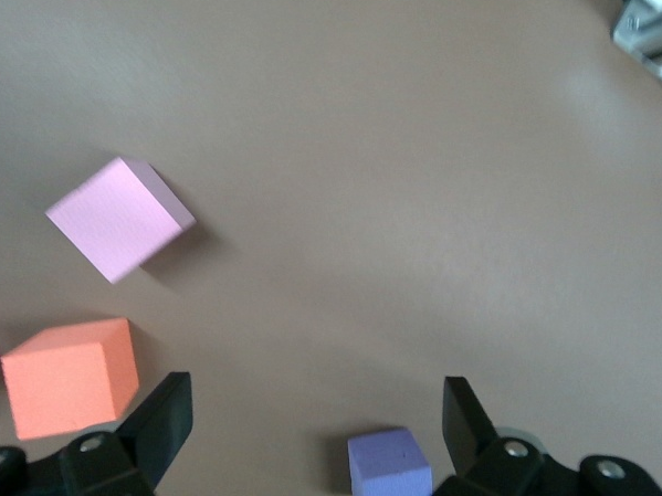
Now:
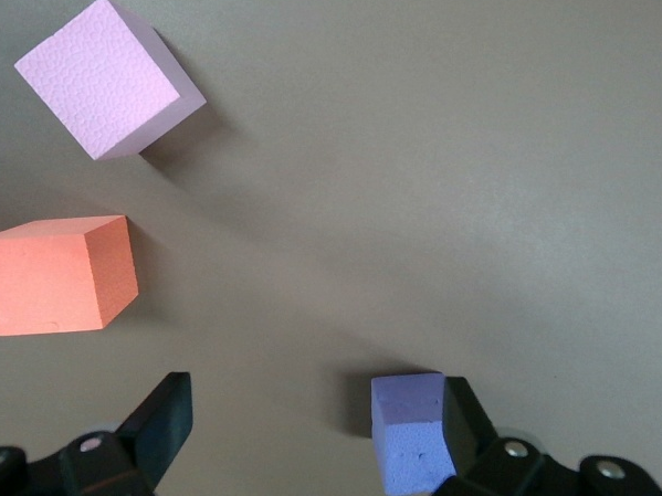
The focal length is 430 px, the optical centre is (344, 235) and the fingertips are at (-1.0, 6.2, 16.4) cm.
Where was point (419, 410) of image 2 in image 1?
[390, 463]
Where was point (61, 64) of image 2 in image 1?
[84, 209]
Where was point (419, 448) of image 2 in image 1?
out of view
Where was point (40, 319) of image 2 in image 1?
[59, 420]
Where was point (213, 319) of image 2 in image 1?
[206, 401]
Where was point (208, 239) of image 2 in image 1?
[199, 332]
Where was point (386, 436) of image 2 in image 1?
[364, 490]
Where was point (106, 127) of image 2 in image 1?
[119, 253]
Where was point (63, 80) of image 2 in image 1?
[85, 221]
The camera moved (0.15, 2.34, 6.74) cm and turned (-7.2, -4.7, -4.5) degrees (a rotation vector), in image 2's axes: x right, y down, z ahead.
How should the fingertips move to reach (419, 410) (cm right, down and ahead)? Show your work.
Match in image 1: (390, 463)
Lens distortion: small
Without the rotation = (390, 463) rotated by (7.2, 4.7, 4.5) degrees = (407, 404)
Disparity in x = 407 − 419 = -12 px
Pixels from centre = 407 − 344 = 63 px
Depth = (focal length × move right − pixels from centre × move ahead) ÷ disparity = (430 × 0.15 − 63 × 6.74) ÷ (-12) = (64.5 − 424.62) ÷ (-12) = -360.12 ÷ (-12) = 30.0 cm
Right of the camera = (x − centre x) × depth ÷ focal length = (419 − 344) × 30.0 ÷ 430 = 5.2 cm
Down from the camera = (y − centre y) × depth ÷ focal length = (410 − 235) × 30.0 ÷ 430 = 12.2 cm
Offset = (right, down, depth) − fingertips = (5.2, 12.2, 30.0) − (-1.0, 6.2, 16.4) = (6.2, 6.0, 13.6) cm
Between the fingers? no
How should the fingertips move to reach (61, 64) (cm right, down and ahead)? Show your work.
Match in image 1: (84, 209)
Lens distortion: small
Without the rotation = (84, 209) rotated by (7.2, 4.7, 4.5) degrees = (131, 138)
Disparity in y = 138 − 64 = 74 px
Pixels from centre = 138 − 235 = -97 px
Depth = (focal length × move down − pixels from centre × move ahead) ÷ disparity = (430 × 2.34 − (-97) × 6.74) ÷ 74 = (1006.2 − (-653.78)) ÷ 74 = 1659.98 ÷ 74 = 22.4 cm
Right of the camera ≈ -15.0 cm
Down from the camera ≈ -9.0 cm
Offset = (right, down, depth) − fingertips = (-15.0, -9.0, 22.4) − (-1.0, 6.2, 16.4) = (-14.0, -15.2, 6.0) cm
Between the fingers? no
